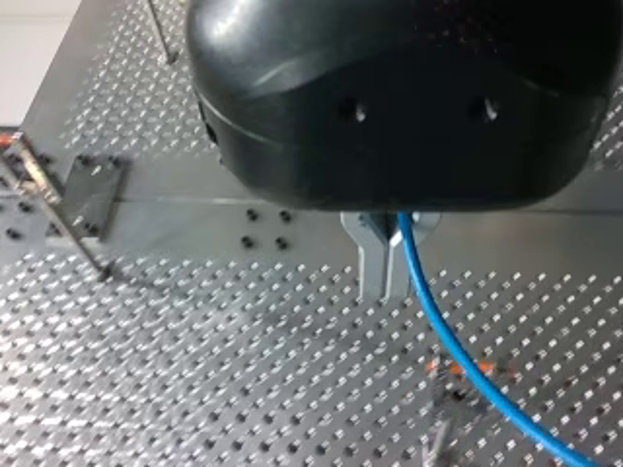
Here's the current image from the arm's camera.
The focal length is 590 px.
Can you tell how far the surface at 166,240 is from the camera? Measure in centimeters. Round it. 53
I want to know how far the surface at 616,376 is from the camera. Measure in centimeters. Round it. 43
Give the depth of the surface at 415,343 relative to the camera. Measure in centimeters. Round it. 45
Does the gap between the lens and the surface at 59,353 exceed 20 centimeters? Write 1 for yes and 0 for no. 1
